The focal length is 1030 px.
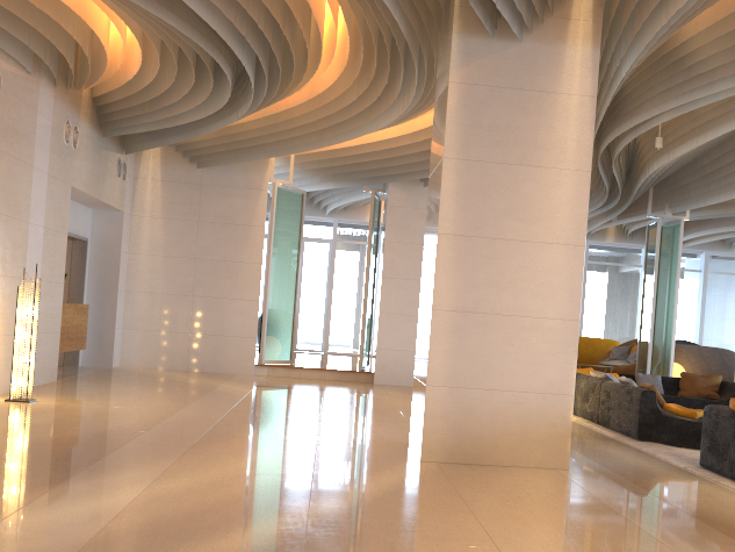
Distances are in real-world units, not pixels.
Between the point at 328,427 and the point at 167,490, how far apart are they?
14.1 feet

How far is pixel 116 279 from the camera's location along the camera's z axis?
17580 mm

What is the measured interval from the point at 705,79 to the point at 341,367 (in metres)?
10.7

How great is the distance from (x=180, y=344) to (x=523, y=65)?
11.0 meters

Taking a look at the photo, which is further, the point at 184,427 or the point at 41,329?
the point at 41,329

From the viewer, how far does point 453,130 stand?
27.9ft

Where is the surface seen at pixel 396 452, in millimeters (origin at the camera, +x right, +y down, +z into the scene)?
(251, 1527, 8858)

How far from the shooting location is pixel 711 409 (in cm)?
889

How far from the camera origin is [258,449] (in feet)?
27.9

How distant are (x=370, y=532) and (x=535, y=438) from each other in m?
3.28

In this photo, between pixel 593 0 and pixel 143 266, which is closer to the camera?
pixel 593 0

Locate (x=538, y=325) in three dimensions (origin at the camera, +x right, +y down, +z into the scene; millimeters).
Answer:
(1418, 414, 8466)

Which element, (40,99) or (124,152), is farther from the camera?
(124,152)

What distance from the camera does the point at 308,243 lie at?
84.4ft

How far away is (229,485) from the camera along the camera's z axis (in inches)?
263

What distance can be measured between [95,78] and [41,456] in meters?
7.54

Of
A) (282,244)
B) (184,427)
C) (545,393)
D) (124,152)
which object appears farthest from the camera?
(282,244)

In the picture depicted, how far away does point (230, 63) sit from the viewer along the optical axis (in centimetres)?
1083

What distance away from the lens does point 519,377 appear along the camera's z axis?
8.44 metres

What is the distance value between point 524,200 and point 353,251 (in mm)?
17315

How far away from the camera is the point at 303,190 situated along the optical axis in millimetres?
20348

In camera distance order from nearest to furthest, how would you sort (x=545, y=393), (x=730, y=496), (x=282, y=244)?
(x=730, y=496), (x=545, y=393), (x=282, y=244)

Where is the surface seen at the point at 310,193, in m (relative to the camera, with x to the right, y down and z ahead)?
(-1.27, -1.86, 23.66)
